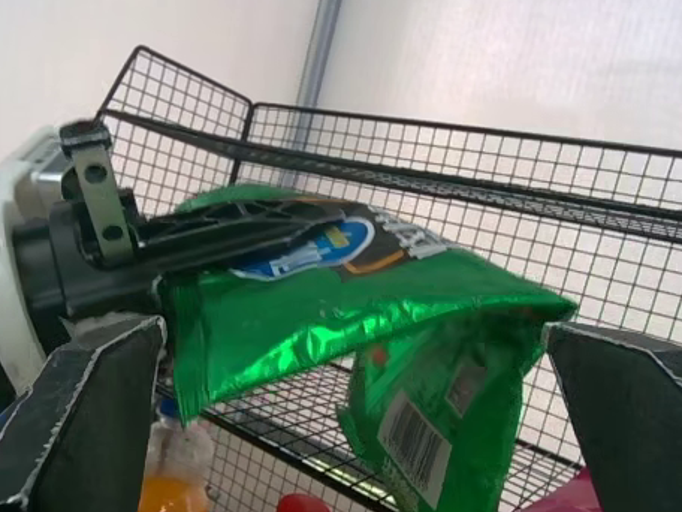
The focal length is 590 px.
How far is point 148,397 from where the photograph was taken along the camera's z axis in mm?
95

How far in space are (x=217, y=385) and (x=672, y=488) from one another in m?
0.084

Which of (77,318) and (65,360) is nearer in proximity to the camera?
(65,360)

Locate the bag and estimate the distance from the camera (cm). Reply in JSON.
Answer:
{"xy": [362, 310], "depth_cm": 13.4}

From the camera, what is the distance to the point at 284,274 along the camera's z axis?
15.9 cm

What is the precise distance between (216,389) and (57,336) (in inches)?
2.25

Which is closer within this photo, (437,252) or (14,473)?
(14,473)

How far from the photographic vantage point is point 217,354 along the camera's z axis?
134 millimetres

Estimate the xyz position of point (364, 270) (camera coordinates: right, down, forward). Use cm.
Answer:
(0.6, 0.4, 15.4)

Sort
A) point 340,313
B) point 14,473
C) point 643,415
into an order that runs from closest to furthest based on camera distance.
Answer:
point 14,473
point 643,415
point 340,313

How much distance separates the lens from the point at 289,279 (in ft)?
0.513

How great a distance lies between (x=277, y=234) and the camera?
171 millimetres

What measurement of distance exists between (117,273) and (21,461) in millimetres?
102

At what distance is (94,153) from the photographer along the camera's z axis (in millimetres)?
154

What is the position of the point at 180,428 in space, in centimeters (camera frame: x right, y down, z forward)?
(-10.7, 11.5, 38.4)

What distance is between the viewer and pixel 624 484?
84 millimetres

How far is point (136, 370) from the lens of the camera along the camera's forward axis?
0.293 ft

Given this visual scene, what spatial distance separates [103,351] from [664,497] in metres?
0.075
